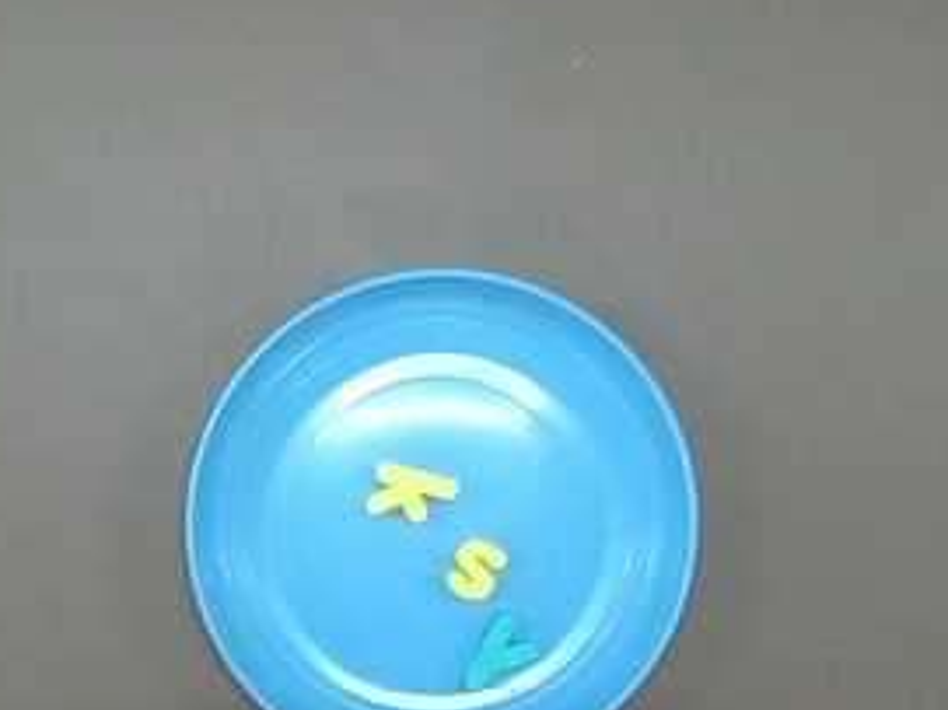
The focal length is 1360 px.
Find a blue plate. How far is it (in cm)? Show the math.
Pixel: (446, 501)
Edge pixels: (187, 522), (694, 522)
Apparent size = 694 - 187 = 507 px
True size ~ 19.6 cm
Distance = focal length * true size / apparent size = 1360 * 19.6 / 507 = 52.6 cm
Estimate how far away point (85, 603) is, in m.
0.551
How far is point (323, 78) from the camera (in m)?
0.541
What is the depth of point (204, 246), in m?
0.544
